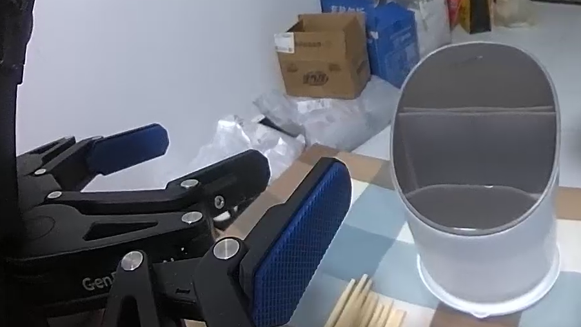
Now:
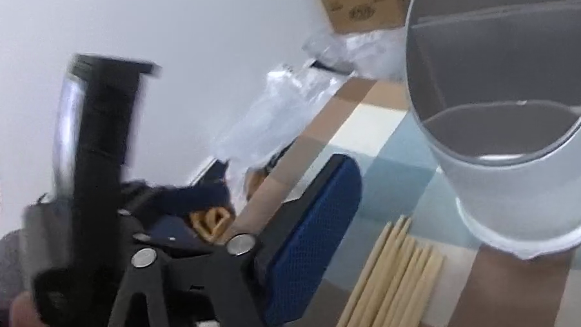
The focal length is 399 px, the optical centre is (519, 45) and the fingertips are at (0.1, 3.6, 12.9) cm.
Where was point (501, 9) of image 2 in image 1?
[475, 109]
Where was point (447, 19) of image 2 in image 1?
[428, 112]
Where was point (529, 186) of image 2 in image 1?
[488, 255]
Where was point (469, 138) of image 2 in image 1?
[439, 211]
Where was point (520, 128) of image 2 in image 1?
[484, 207]
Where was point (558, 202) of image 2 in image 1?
[510, 272]
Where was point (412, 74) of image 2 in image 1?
[396, 153]
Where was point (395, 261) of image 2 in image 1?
[359, 313]
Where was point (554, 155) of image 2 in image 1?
[512, 231]
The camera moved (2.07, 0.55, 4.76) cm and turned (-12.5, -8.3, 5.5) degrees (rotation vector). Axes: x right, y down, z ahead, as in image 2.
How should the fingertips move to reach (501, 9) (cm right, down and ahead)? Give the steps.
Match in image 1: (475, 109)
Lens distortion: small
With the camera's turn undone = (475, 109) rotated by (12.5, 8.3, -5.5) degrees = (535, 22)
Parallax in x = 535 - 501 = 34 px
Pixels from centre = 535 - 519 = 16 px
Depth = (focal length · move right - pixels from centre · move ahead) / parallax = (399 · 2.07 - 16 · 4.76) / 34 = (825.93 - 76.16) / 34 = 749.77 / 34 = 22.1 cm
Right of the camera = (x - centre x) · depth / focal length = (501 - 519) · 22.1 / 399 = -1.0 cm
Down from the camera = (y - centre y) · depth / focal length = (9 - 45) · 22.1 / 399 = -2.0 cm
From the fingertips = (right, down, depth) - fingertips = (-1.0, -2.0, 22.1) - (0.1, 3.6, 12.9) = (-1.1, -5.6, 9.2) cm
Would the fingertips close on that exact spot? no
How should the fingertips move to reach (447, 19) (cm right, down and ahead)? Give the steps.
Match in image 1: (428, 112)
Lens distortion: small
With the camera's turn undone = (428, 112) rotated by (12.5, 8.3, -5.5) degrees = (491, 29)
Parallax in x = 491 - 447 = 44 px
Pixels from centre = 491 - 519 = -28 px
Depth = (focal length · move right - pixels from centre · move ahead) / parallax = (399 · 2.07 - (-28) · 4.76) / 44 = (825.93 - (-133.28)) / 44 = 959.21 / 44 = 21.8 cm
Right of the camera = (x - centre x) · depth / focal length = (447 - 519) · 21.8 / 399 = -3.9 cm
Down from the camera = (y - centre y) · depth / focal length = (19 - 45) · 21.8 / 399 = -1.4 cm
From the fingertips = (right, down, depth) - fingertips = (-3.9, -1.4, 21.8) - (0.1, 3.6, 12.9) = (-4.0, -5.0, 8.9) cm
Would the fingertips close on that exact spot? no
